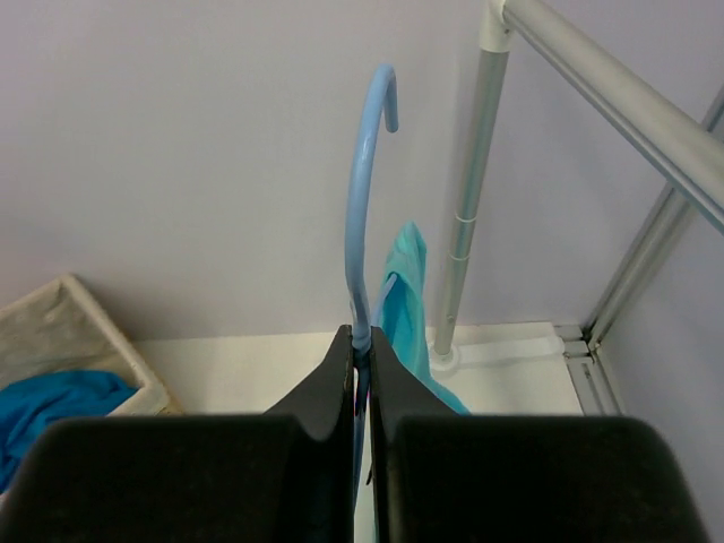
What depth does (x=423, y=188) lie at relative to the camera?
0.509 metres

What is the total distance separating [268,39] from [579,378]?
614 millimetres

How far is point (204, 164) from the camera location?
47.6 centimetres

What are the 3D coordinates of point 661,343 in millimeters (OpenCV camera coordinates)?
(384, 87, 571)

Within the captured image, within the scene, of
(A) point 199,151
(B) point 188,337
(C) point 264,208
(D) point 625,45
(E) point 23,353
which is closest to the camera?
(D) point 625,45

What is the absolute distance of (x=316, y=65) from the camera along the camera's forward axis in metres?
0.400

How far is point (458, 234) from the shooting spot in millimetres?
449

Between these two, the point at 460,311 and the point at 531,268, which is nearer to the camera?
the point at 531,268

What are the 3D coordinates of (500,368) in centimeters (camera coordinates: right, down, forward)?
(20.3, 13.9, 67.1)

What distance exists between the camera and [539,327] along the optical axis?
2.331ft

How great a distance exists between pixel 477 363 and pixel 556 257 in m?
0.193

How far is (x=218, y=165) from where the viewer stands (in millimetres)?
478

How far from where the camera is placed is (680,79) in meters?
0.412

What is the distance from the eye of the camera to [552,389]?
0.645 m

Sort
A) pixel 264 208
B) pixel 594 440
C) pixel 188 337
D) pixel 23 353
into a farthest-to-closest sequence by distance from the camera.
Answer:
pixel 188 337
pixel 23 353
pixel 264 208
pixel 594 440

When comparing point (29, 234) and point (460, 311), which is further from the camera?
point (460, 311)

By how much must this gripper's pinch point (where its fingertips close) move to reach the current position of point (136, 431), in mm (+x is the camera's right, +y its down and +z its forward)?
(-16, -8, -116)

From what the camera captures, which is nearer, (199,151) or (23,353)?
(199,151)

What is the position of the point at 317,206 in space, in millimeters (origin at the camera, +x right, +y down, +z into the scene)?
(-58, -83, 525)

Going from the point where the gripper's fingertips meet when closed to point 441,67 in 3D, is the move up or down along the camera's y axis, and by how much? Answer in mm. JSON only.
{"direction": "up", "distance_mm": 212}

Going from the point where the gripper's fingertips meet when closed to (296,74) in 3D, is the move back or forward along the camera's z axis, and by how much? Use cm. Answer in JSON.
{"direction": "forward", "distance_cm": 25.6}

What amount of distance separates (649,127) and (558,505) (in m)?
0.191

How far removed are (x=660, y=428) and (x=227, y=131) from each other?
0.647 metres

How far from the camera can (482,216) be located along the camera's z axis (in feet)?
1.785

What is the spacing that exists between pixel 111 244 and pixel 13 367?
22.8cm

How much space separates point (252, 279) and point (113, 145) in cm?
24.1

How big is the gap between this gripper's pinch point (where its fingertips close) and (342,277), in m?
0.476
